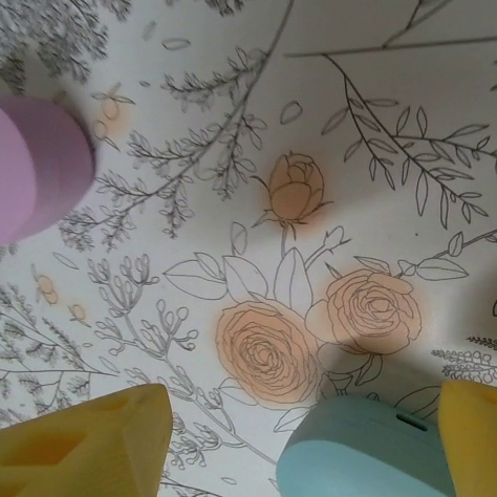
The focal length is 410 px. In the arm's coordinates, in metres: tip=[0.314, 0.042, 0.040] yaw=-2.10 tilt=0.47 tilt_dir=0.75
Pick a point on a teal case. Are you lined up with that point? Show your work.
Teal case: pixel (370, 450)
Spot straight below the gripper: (347, 339)
Error right in the image ~ 0.014 m
Error up in the image ~ -0.016 m
Image right, in the arm's axes = (cos(yaw), sin(yaw)) = (cos(-2.10), sin(-2.10)) = (-0.505, -0.863)
Image up, in the arm's axes = (-sin(yaw), cos(yaw)) = (0.863, -0.505)
Move = error right * image right + error up * image up = 0.014 * (-0.505, -0.863) + (-0.016) * (0.863, -0.505) = (-0.021, -0.004) m
New position = tip + move = (0.314, 0.042) + (-0.021, -0.004) = (0.293, 0.038) m
Length of the move = sqrt((-0.021)**2 + (-0.004)**2) = 0.021 m
Lined up (within 0.02 m)? 0.021 >= 0.02, so no
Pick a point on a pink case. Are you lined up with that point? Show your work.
Pink case: pixel (19, 167)
Spot straight below the gripper: (347, 339)
Error right in the image ~ -0.093 m
Error up in the image ~ 0.050 m
Image right, in the arm's axes = (cos(yaw), sin(yaw)) = (cos(-2.10), sin(-2.10)) = (-0.505, -0.863)
Image up, in the arm's axes = (-sin(yaw), cos(yaw)) = (0.863, -0.505)
Move = error right * image right + error up * image up = -0.093 * (-0.505, -0.863) + 0.050 * (0.863, -0.505) = (0.090, 0.055) m
New position = tip + move = (0.314, 0.042) + (0.090, 0.055) = (0.404, 0.097) m
Length of the move = sqrt(0.090**2 + 0.055**2) = 0.105 m
Lined up (within 0.02 m)? 0.105 >= 0.02, so no
